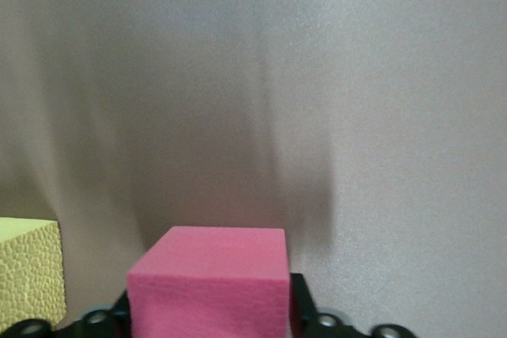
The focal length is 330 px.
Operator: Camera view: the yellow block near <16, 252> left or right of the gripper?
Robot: left
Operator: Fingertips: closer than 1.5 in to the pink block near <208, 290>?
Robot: No
